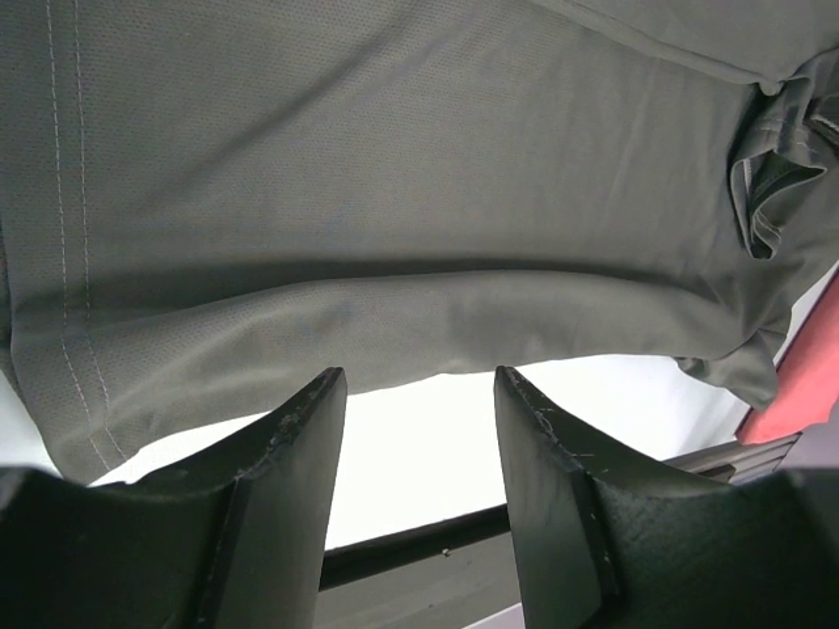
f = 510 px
the large dark grey cloth t-shirt at (260, 193) distance along gripper axis	68 millimeters
the large dark grey cloth t-shirt at (260, 193) offset left or right	54 millimeters left
